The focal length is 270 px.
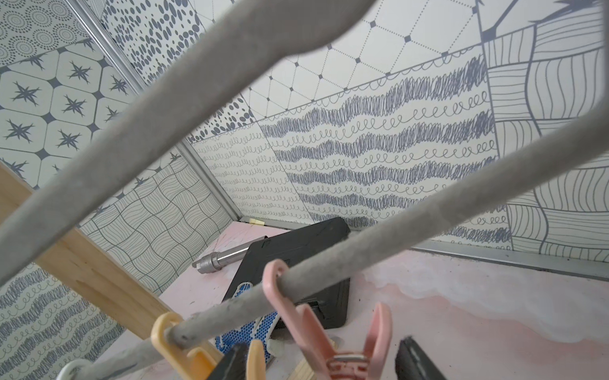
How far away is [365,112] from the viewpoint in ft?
1.268

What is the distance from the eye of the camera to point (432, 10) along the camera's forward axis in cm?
26.9

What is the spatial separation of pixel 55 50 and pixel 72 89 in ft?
0.271

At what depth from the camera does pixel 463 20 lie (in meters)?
0.257

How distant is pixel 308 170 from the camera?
55.6 cm

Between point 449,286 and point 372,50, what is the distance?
0.311m

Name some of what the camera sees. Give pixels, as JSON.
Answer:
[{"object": "pink peg", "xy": [338, 362]}]

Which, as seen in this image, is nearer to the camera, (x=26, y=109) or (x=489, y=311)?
(x=489, y=311)

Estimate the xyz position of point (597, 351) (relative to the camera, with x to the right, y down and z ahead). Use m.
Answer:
(0.282, 0.145, 0.234)

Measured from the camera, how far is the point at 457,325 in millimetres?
316

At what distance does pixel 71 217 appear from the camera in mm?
81

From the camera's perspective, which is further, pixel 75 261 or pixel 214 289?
pixel 214 289

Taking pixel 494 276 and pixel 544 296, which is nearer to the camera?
pixel 544 296

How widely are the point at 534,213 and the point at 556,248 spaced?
6.0 centimetres

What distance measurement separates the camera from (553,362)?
0.244 m

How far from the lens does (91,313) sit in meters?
0.708

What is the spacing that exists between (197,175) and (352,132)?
24.89 inches

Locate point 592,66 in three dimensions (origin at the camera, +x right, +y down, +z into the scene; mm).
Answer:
(247, -98, 218)
